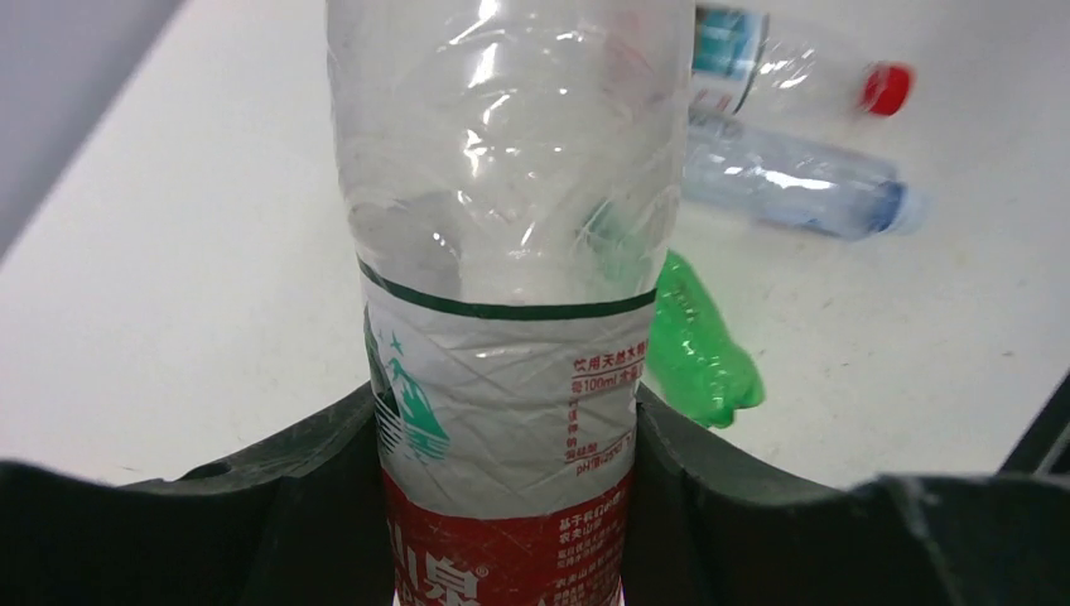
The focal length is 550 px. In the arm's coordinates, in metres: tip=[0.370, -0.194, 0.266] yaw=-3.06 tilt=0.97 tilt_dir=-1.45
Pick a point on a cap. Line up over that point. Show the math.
Cap: at (890, 81)
Going straight down, the gripper lands at: (513, 371)
Error right in the picture ~ 0.218 m
Error up in the picture ~ 0.181 m
Picture right, in the arm's axes = (cos(yaw), sin(yaw)) = (cos(-3.06), sin(-3.06)) = (-0.997, -0.082)
Picture up, in the arm's axes = (-sin(yaw), cos(yaw)) = (0.082, -0.997)
Move = error right * picture right + error up * picture up = 0.218 * (-0.997, -0.082) + 0.181 * (0.082, -0.997) = (-0.203, -0.198) m
Target = tip + move = (0.370, -0.194) + (-0.203, -0.198) = (0.167, -0.392) m
Distance to move = sqrt((-0.203)**2 + (-0.198)**2) = 0.284 m
Lined up to begin with (within 0.02 m)? 0.284 >= 0.02, so no
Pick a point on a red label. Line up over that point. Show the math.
Red label: at (521, 561)
Going straight down, the gripper lands at: (513, 371)
Error right in the picture ~ 0.008 m
Error up in the picture ~ -0.031 m
Picture right, in the arm's axes = (cos(yaw), sin(yaw)) = (cos(-3.06), sin(-3.06)) = (-0.997, -0.082)
Picture up, in the arm's axes = (-sin(yaw), cos(yaw)) = (0.082, -0.997)
Move = error right * picture right + error up * picture up = 0.008 * (-0.997, -0.082) + (-0.031) * (0.082, -0.997) = (-0.011, 0.030) m
Target = tip + move = (0.370, -0.194) + (-0.011, 0.030) = (0.359, -0.164) m
Distance to move = sqrt((-0.011)**2 + 0.030**2) = 0.032 m
Lined up to begin with (within 0.02 m)? 0.032 >= 0.02, so no
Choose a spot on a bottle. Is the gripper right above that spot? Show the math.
Bottle: at (804, 183)
Going straight down, the gripper lands at: (513, 371)
Error right in the picture ~ 0.166 m
Error up in the picture ~ 0.118 m
Picture right, in the arm's axes = (cos(yaw), sin(yaw)) = (cos(-3.06), sin(-3.06)) = (-0.997, -0.082)
Picture up, in the arm's axes = (-sin(yaw), cos(yaw)) = (0.082, -0.997)
Move = error right * picture right + error up * picture up = 0.166 * (-0.997, -0.082) + 0.118 * (0.082, -0.997) = (-0.156, -0.131) m
Target = tip + move = (0.370, -0.194) + (-0.156, -0.131) = (0.214, -0.325) m
Distance to move = sqrt((-0.156)**2 + (-0.131)**2) = 0.204 m
Lined up (within 0.02 m)? 0.204 >= 0.02, so no
